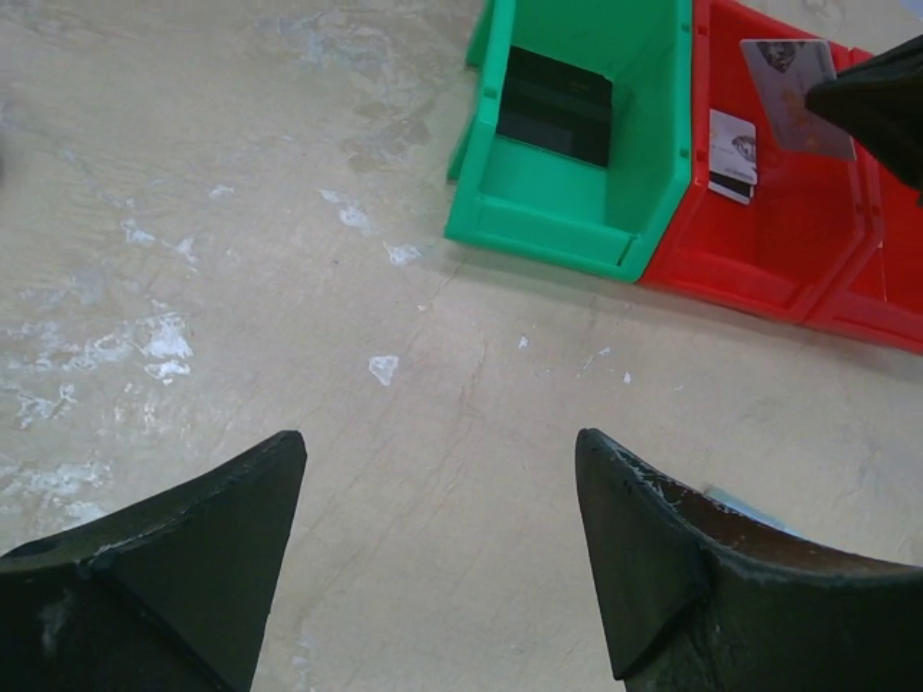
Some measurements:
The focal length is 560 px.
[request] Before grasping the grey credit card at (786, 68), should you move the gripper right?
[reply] Yes.
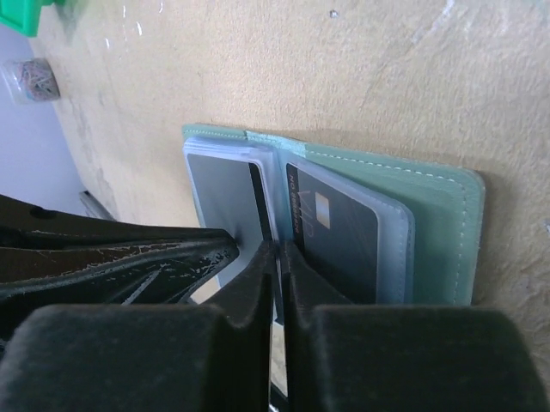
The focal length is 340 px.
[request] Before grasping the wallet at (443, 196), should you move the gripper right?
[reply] Yes.
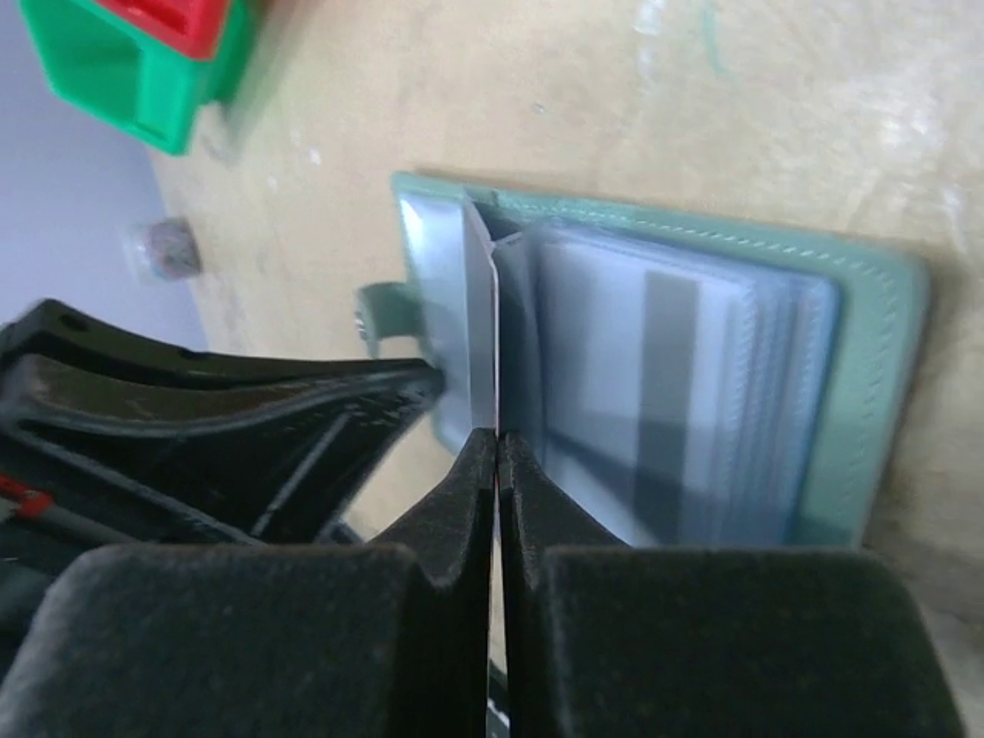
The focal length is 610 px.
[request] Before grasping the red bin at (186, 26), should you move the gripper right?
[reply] No.
